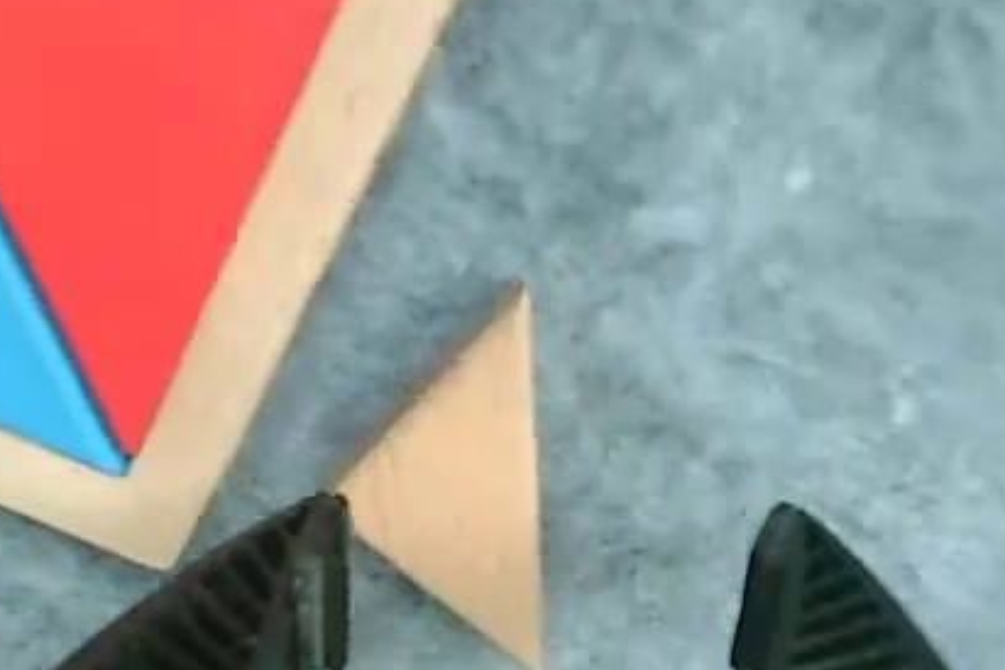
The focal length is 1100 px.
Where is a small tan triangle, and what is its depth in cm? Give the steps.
Location: (446, 490)
Edges: (338, 487), (536, 477)
Span in the image = sqrt((536 - 338)^2 + (487 - 477)^2) = 198 px
Real span: about 2.3 cm
Depth = focal length * real span / span in the image = 1100 * 2.3 / 198 = 12.8 cm
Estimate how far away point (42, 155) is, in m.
0.108
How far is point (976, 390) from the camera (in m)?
0.126
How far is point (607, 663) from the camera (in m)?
0.143
